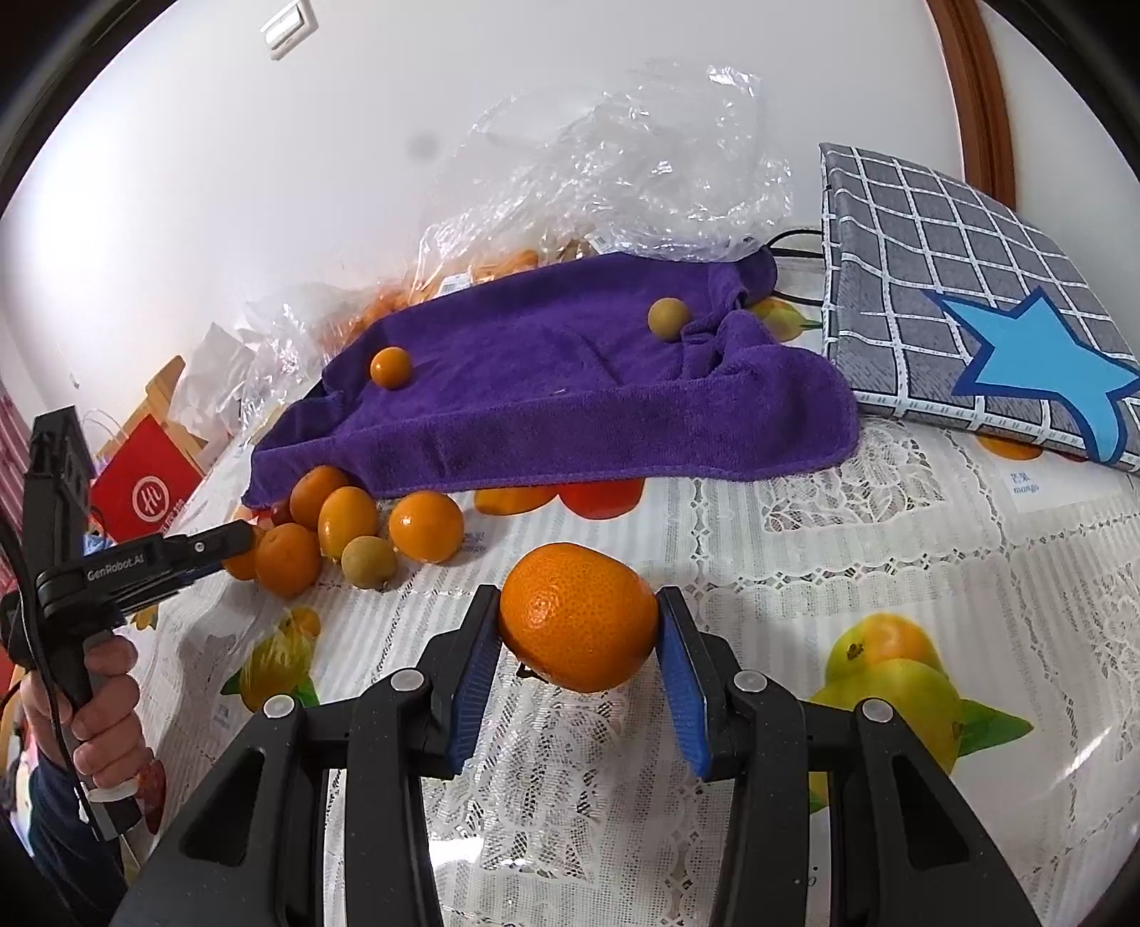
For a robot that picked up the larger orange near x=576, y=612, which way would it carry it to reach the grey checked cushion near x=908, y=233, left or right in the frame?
right
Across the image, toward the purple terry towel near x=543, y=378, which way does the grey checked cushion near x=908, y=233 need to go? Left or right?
left
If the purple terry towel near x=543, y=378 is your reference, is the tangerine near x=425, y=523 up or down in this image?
down
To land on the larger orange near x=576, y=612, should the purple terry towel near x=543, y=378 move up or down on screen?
down
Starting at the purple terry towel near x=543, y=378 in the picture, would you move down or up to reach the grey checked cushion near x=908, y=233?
up
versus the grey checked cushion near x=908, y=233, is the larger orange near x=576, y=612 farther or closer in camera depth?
closer
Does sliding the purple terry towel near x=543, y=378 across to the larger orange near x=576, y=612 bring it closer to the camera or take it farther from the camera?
closer
